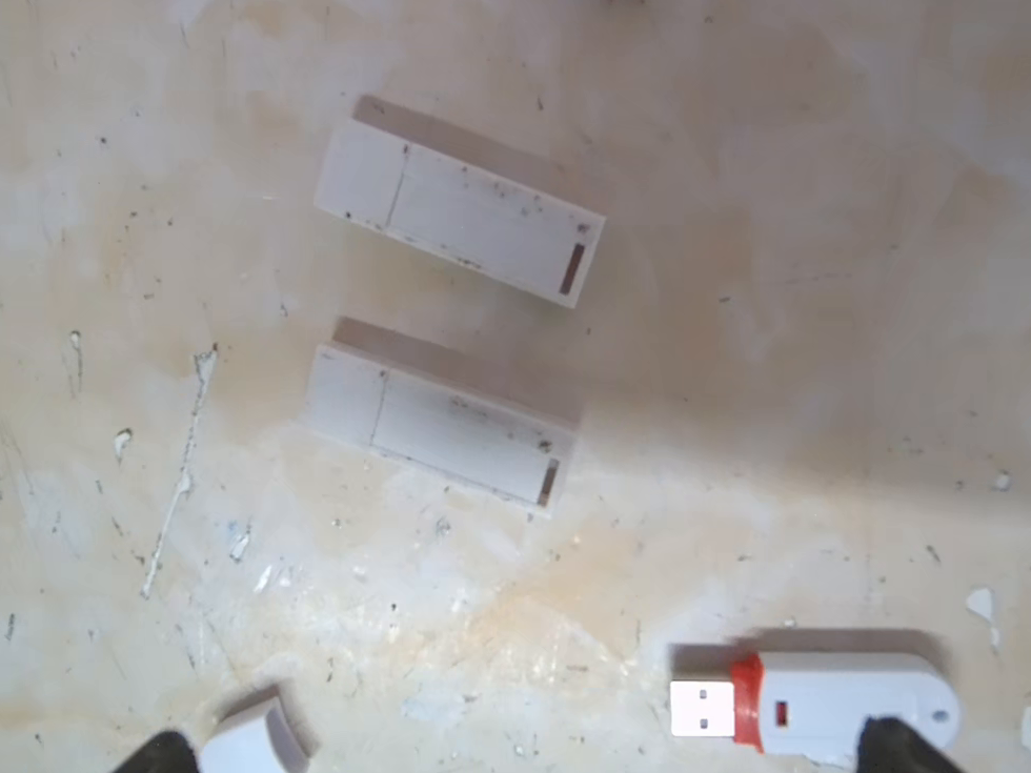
Pick the item nearer the photo's left edge: the white block near (419, 181) or the usb drive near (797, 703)? Return JSON.
Answer:
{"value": "the white block"}
Looking at this photo's reflection in a mirror, which side of the picture is the usb drive on, right or left? Return JSON.
Answer:
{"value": "left"}
If I want to set a napkin beside the white block near (419, 181) on the side facing the white cap near (250, 759), which side of the white block near (419, 181) is that in the image, left or right? Return JSON.
Answer:
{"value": "left"}
